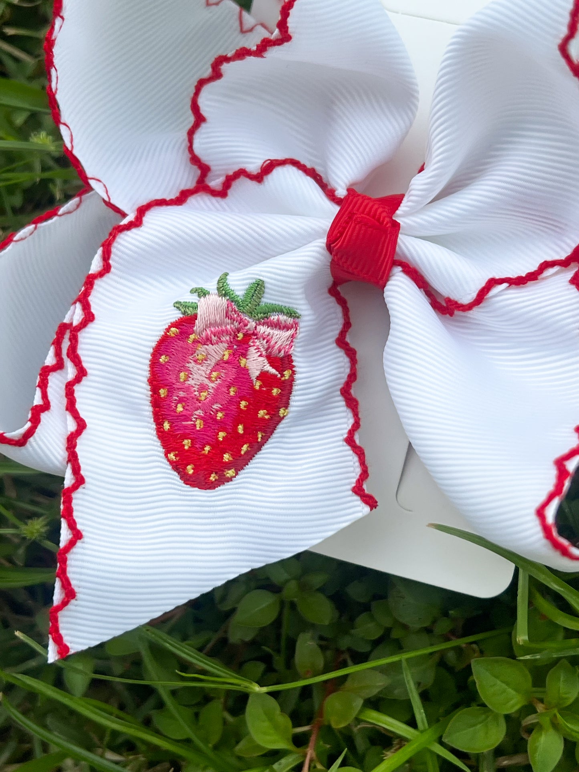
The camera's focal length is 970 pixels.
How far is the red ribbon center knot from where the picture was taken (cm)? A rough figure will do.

Approximately 25 cm.

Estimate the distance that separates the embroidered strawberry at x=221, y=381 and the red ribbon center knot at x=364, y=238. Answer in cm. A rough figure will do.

Approximately 5 cm.

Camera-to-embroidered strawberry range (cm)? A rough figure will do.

Approximately 26 cm.

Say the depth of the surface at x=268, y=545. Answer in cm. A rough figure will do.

Approximately 26 cm.

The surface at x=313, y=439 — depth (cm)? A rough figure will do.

Approximately 26 cm.

